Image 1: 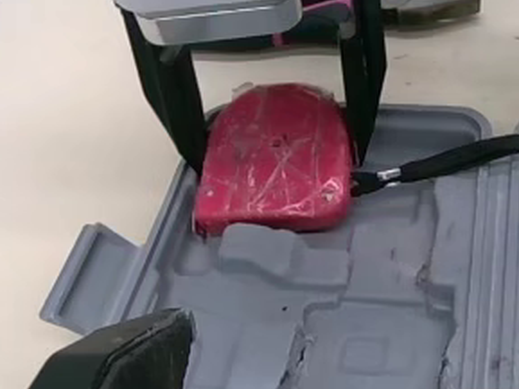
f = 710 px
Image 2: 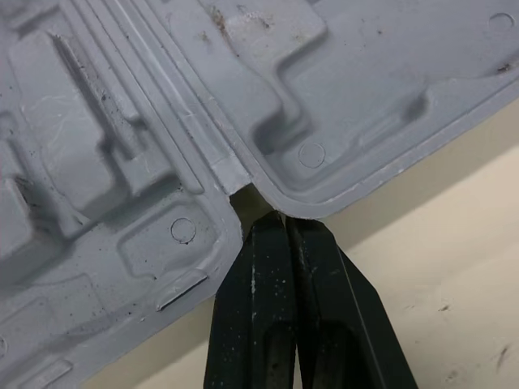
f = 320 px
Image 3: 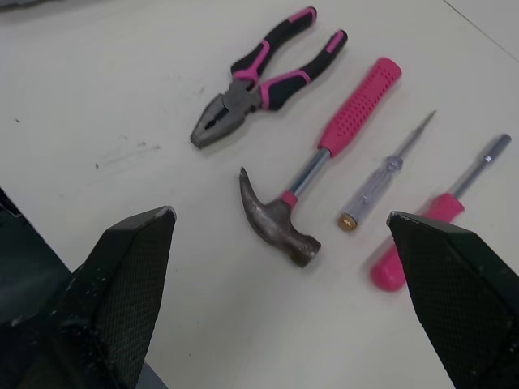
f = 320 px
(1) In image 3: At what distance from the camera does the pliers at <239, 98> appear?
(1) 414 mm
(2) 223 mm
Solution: (2)
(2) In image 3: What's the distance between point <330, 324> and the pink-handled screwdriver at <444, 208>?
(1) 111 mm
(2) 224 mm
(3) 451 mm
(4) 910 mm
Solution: (1)
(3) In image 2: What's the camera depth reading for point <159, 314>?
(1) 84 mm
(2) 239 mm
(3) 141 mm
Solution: (1)
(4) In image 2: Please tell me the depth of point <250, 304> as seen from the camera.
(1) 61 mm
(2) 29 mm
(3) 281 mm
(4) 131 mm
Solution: (1)
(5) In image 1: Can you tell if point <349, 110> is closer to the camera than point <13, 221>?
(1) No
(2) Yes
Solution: (2)
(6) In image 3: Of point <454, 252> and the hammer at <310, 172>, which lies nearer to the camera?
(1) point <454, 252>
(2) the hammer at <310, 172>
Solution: (1)
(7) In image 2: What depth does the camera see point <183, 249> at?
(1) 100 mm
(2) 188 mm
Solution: (1)
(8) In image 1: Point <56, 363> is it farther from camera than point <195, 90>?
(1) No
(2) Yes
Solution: (1)
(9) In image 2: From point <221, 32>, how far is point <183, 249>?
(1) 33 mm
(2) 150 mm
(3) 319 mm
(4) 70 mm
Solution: (4)
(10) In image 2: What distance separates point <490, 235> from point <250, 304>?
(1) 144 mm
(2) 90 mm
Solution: (2)
